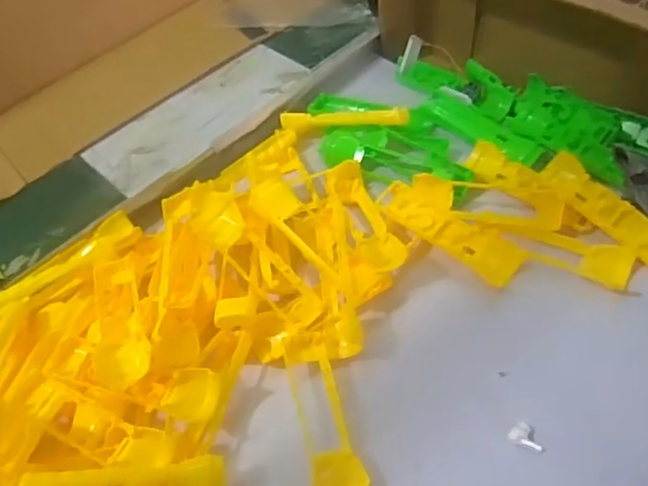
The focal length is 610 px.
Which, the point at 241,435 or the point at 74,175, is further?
the point at 74,175

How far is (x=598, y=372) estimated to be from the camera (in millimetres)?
579

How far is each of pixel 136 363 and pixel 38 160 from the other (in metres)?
0.369

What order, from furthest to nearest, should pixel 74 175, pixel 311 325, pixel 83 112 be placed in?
pixel 83 112, pixel 74 175, pixel 311 325

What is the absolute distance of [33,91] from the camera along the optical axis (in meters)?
0.861

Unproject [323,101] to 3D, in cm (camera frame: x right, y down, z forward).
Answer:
(-0.1, -19.7, 85.7)

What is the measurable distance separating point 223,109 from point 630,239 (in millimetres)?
502

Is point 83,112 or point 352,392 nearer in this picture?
point 352,392

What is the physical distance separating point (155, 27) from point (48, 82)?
0.596ft

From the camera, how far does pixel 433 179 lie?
69.0 centimetres

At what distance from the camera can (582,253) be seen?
2.141 ft

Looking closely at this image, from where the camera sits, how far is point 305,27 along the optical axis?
0.884 metres

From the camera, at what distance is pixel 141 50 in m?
0.903

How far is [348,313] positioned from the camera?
0.602 metres

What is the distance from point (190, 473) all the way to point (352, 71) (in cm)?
58.2

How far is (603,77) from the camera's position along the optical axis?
776 mm

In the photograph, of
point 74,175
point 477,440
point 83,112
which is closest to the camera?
point 477,440

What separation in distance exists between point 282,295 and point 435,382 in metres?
0.192

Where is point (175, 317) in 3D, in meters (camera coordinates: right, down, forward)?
(-0.152, 0.077, 0.625)

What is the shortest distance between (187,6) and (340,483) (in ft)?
2.471

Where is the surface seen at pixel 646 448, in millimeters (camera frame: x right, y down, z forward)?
(276, 176, 526)

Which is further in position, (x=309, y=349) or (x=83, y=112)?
(x=83, y=112)

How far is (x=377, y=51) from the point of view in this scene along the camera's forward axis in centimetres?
91.7
